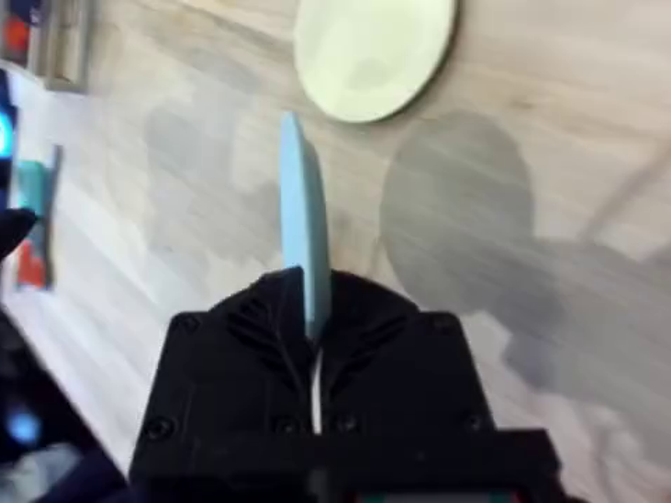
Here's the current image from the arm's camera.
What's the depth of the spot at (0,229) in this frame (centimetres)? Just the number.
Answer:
24.9
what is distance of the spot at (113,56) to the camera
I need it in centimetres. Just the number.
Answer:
51.0
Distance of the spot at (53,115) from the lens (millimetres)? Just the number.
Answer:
606
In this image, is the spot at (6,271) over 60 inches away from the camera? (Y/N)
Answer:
N
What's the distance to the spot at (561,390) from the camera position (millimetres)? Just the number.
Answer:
277
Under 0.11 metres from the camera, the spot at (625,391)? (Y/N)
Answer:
N
